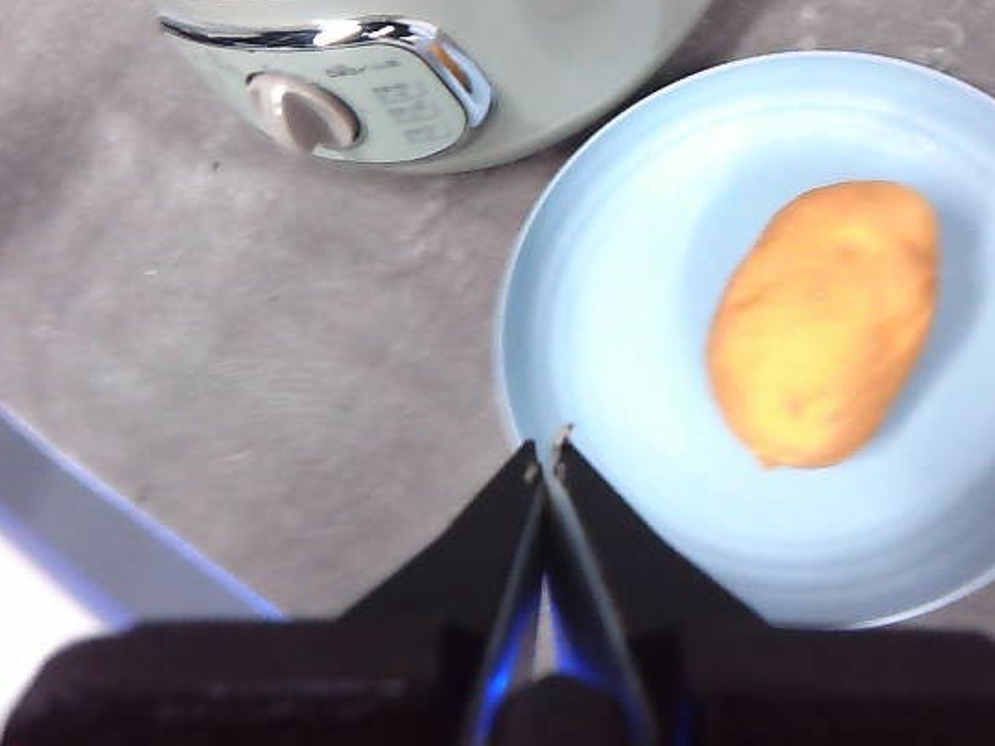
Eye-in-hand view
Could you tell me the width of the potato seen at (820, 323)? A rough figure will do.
Around 2in.
